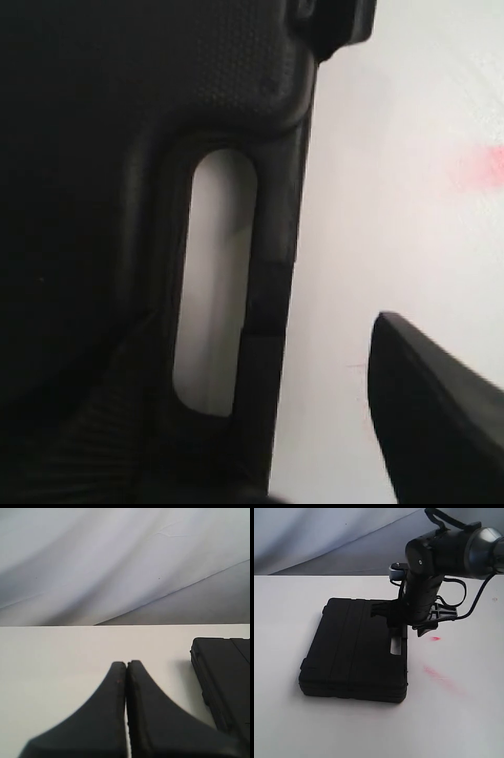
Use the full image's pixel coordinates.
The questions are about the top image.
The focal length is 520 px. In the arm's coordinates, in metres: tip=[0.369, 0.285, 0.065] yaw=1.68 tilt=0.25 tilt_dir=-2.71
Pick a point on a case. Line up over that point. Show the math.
Case: at (52, 157)
Where the gripper would land: (272, 326)
Error right in the picture ≈ -0.060 m
Error up in the picture ≈ 0.049 m
Picture right, in the arm's axes = (cos(yaw), sin(yaw)) = (cos(1.68), sin(1.68)) = (-0.109, 0.994)
Picture up, in the arm's axes = (-sin(yaw), cos(yaw)) = (-0.994, -0.109)
Move = error right × picture right + error up × picture up = -0.060 × (-0.109, 0.994) + 0.049 × (-0.994, -0.109) = (-0.042, -0.065) m
Goal = tip + move = (0.369, 0.285) + (-0.042, -0.065) = (0.327, 0.220) m
Distance to move = √((-0.042)² + (-0.065)²) = 0.077 m
Lined up before moving (within 0.02 m)? 0.077 ≥ 0.02, so no
